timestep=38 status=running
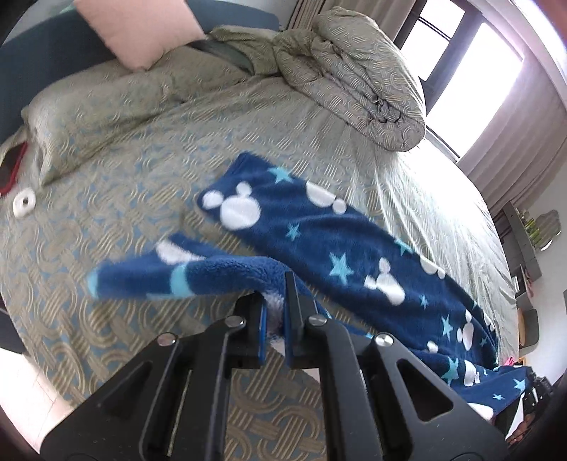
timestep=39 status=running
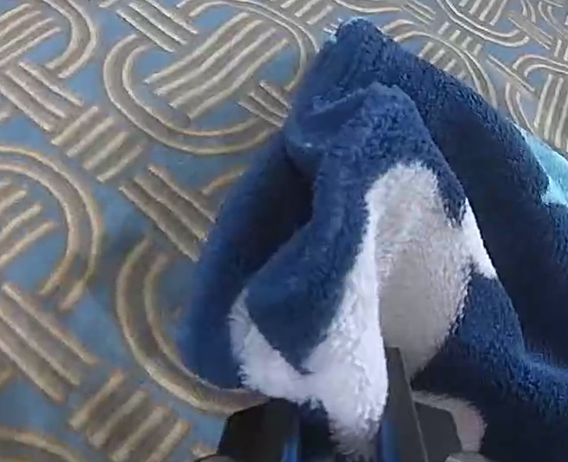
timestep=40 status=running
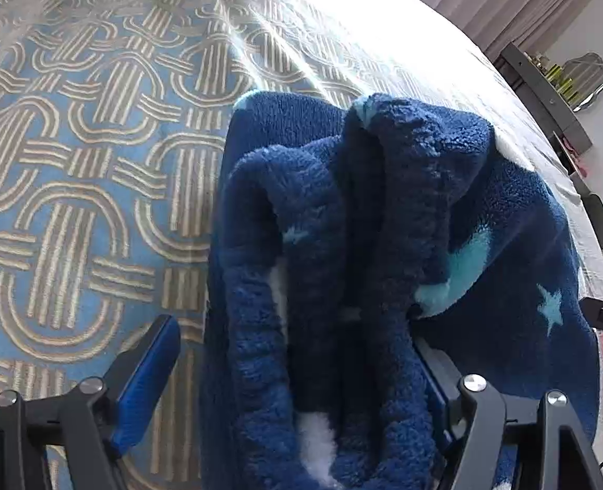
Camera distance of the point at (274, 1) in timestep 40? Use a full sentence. The range from the camera to the point at (274, 1) in timestep 40 is 33.5 centimetres.
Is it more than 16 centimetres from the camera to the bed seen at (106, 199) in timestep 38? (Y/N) Y
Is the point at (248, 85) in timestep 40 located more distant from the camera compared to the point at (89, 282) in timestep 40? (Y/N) Y
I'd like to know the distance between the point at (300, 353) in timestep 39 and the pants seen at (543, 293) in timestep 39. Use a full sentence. Between the point at (300, 353) in timestep 39 and the pants seen at (543, 293) in timestep 39, the distance is 9.9 centimetres.
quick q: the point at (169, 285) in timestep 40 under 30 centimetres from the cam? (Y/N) Y
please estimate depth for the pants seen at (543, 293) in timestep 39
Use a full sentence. The depth of the pants seen at (543, 293) in timestep 39 is 15.9 centimetres.
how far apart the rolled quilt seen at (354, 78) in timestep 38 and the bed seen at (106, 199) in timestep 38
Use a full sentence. A straight line from the rolled quilt seen at (354, 78) in timestep 38 to the bed seen at (106, 199) in timestep 38 would be 81.1 centimetres long.
